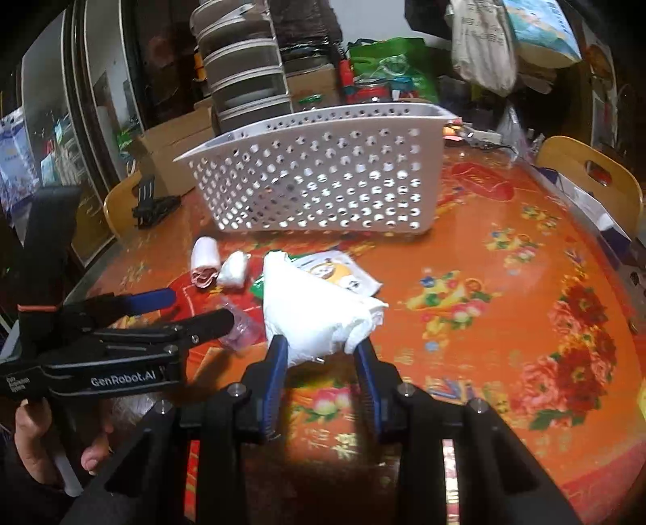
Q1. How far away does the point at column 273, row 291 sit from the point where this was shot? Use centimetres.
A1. ~14.2cm.

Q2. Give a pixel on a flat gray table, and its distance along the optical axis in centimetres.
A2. Flat gray table not found.

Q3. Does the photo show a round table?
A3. Yes.

